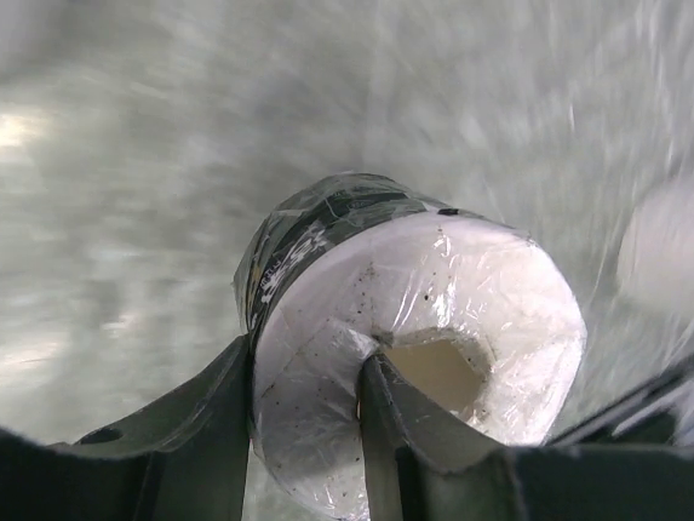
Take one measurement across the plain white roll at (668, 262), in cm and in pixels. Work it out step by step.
Physical size ≈ 10.3 cm
Endpoints: (668, 185), (668, 311)
Apparent size = 311 − 185 = 126 px
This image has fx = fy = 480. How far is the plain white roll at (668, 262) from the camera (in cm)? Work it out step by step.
Depth = focal length × physical size ÷ apparent size = 480 × 10.3 ÷ 126 = 39.2 cm
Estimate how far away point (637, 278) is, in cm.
38.9
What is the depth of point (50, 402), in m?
0.253
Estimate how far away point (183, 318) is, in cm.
26.8
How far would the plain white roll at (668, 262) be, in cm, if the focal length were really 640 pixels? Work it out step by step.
Depth = focal length × physical size ÷ apparent size = 640 × 10.3 ÷ 126 = 52.3 cm
